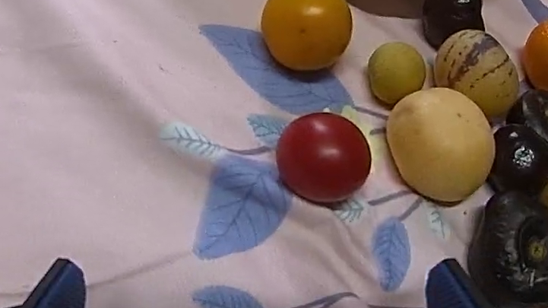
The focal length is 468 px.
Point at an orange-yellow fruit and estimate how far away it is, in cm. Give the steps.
Pixel: (305, 24)
Endpoints: (260, 26), (353, 26)
Size in pixels = 353 − 260 = 93 px
Real size ≈ 3.8 cm
Depth = focal length × real size ÷ size in pixels = 468 × 3.8 ÷ 93 = 19.1 cm
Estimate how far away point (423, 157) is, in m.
0.16
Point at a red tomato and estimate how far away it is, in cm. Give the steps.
Pixel: (322, 156)
Endpoints: (280, 136), (366, 179)
Size in pixels = √((366 − 280)² + (179 − 136)²) = 96 px
Real size ≈ 3.2 cm
Depth = focal length × real size ÷ size in pixels = 468 × 3.2 ÷ 96 = 15.6 cm
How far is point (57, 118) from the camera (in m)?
0.17
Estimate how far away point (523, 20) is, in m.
0.26
